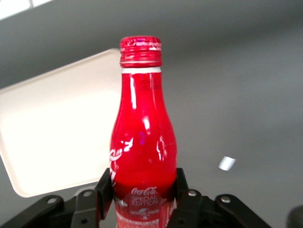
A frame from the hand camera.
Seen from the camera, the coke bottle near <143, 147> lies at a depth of 12.0 cm.
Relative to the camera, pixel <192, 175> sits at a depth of 37.4 cm.
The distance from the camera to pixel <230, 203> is 9.5 cm.
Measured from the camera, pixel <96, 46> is 37.4 cm away.
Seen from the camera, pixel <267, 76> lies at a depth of 33.6 cm.
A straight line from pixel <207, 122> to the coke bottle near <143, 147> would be 26.5 cm long.
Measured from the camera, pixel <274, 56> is 33.2 cm away.
